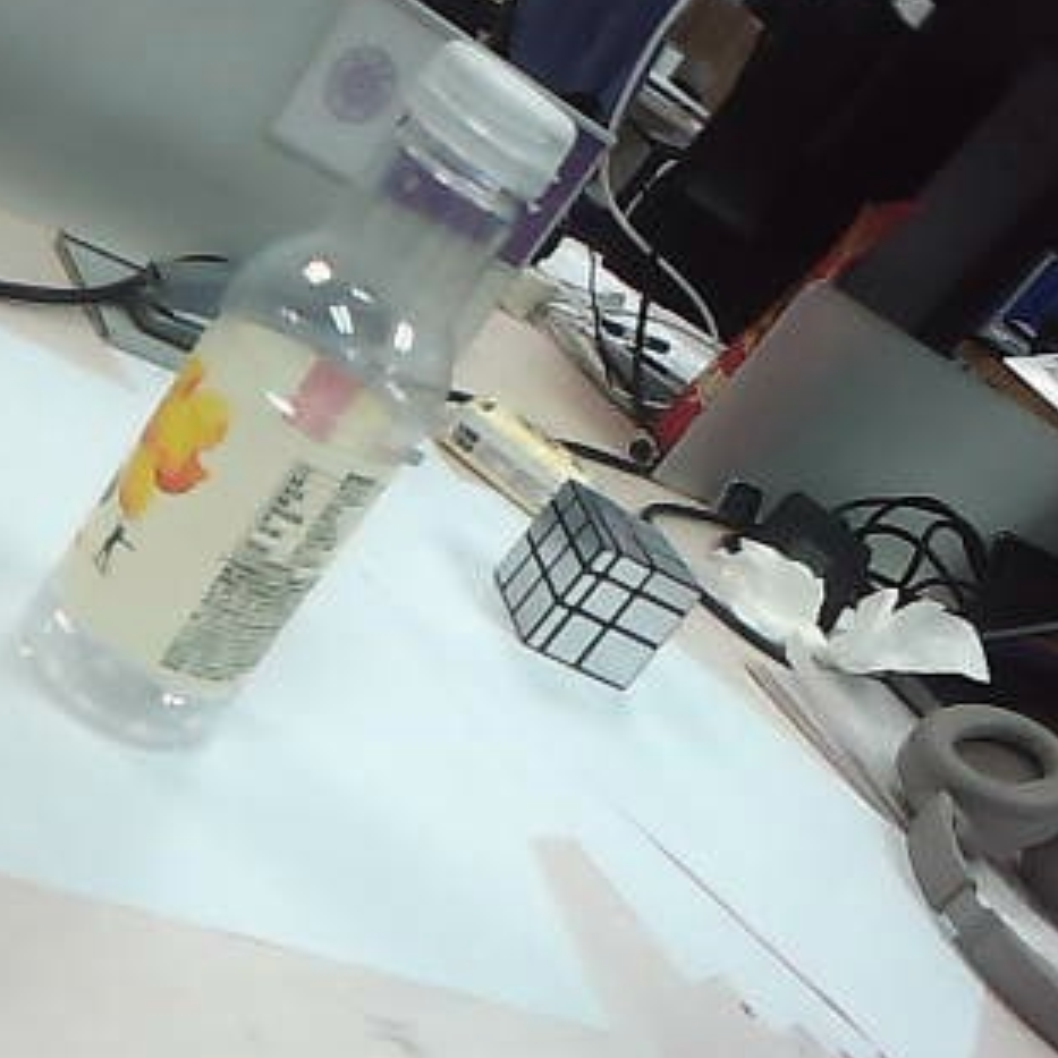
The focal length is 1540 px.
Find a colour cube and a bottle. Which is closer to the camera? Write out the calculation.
Colour cube: pixel (593, 586), depth ≈ 65.1 cm
Bottle: pixel (307, 392), depth ≈ 38.2 cm
Depths: 38.2 < 65.1
Answer: bottle
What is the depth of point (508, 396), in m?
0.98
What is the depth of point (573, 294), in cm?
123.1
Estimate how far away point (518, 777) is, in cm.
55.9
